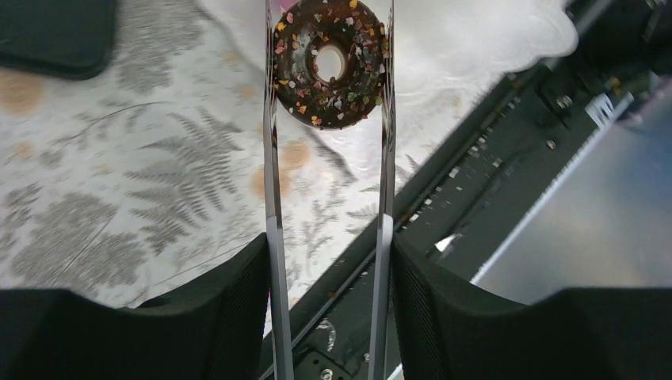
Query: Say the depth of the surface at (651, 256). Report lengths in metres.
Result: 0.502
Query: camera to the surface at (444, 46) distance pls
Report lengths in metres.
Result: 0.244
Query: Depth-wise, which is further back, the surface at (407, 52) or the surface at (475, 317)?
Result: surface at (407, 52)
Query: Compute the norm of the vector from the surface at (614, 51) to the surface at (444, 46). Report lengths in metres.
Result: 0.289
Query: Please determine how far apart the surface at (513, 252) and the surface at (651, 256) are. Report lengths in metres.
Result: 0.245
